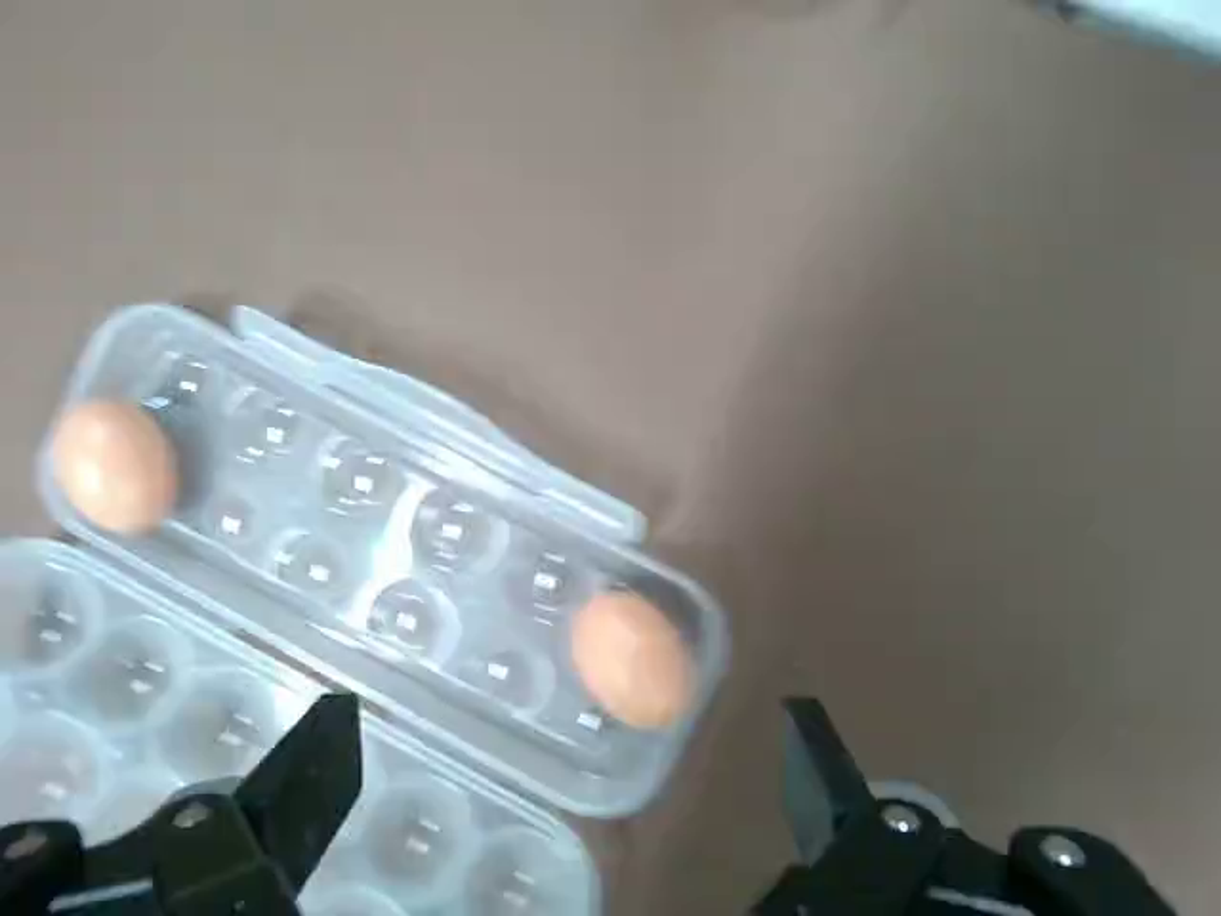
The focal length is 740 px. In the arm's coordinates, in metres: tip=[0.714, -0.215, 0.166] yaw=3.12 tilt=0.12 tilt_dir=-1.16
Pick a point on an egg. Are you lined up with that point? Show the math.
Egg: at (111, 457)
Where the gripper would land: (620, 578)
Offset right in the picture ≈ -0.208 m
Offset up in the picture ≈ 0.053 m
Picture right, in the arm's axes = (cos(yaw), sin(yaw)) = (cos(3.12), sin(3.12)) = (-1.000, 0.022)
Picture up, in the arm's axes = (-sin(yaw), cos(yaw)) = (-0.022, -1.000)
Move = offset right × picture right + offset up × picture up = -0.208 × (-1.000, 0.022) + 0.053 × (-0.022, -1.000) = (0.207, -0.058) m
Target = tip + move = (0.714, -0.215) + (0.207, -0.058) = (0.921, -0.273) m
Distance to move = √(0.207² + (-0.058)²) = 0.215 m
Lined up (within 0.02 m)? 0.215 ≥ 0.02, so no
